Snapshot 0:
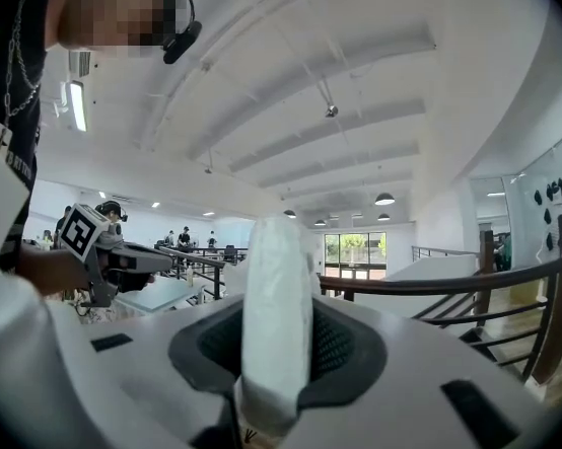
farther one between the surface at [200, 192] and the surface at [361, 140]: The surface at [200, 192].
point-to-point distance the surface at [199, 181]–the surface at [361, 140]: 470 cm.
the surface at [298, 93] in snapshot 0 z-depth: 192 cm.
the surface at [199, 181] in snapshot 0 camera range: 427 cm.
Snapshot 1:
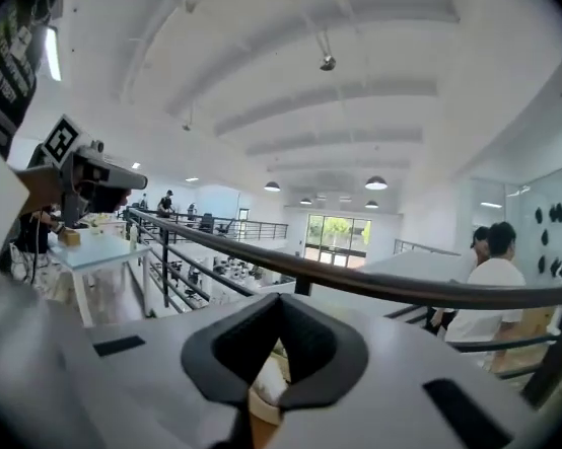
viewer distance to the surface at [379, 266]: 156 cm.
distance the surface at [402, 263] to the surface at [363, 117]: 319 cm.
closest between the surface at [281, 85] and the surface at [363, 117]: The surface at [281, 85].
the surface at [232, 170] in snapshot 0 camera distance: 475 cm.
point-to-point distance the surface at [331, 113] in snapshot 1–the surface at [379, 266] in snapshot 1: 328 cm.
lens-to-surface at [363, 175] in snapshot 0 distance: 478 cm.
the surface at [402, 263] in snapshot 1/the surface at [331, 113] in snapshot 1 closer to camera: The surface at [402, 263] in snapshot 1.
